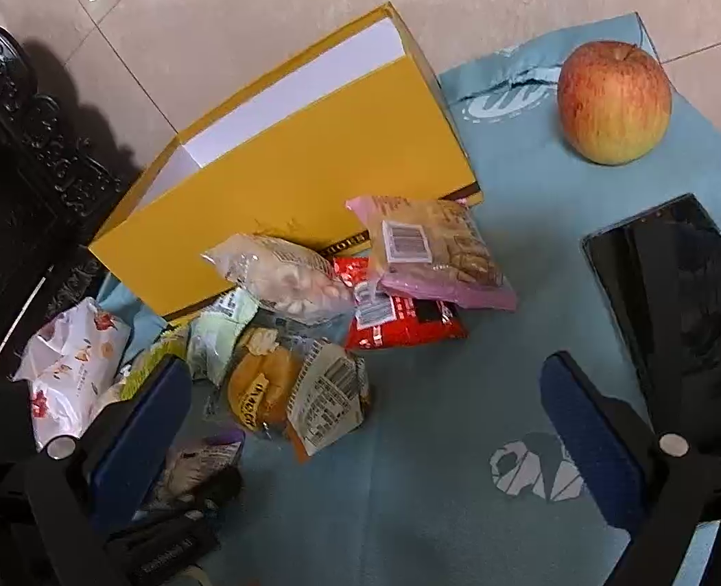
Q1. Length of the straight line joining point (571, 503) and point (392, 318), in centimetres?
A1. around 13 cm

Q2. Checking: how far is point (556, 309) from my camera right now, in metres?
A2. around 0.20 m

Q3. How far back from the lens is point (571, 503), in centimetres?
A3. around 14 cm

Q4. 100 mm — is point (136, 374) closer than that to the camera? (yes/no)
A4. no

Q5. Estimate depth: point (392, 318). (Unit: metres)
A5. around 0.22 m

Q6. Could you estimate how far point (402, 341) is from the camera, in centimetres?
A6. around 22 cm

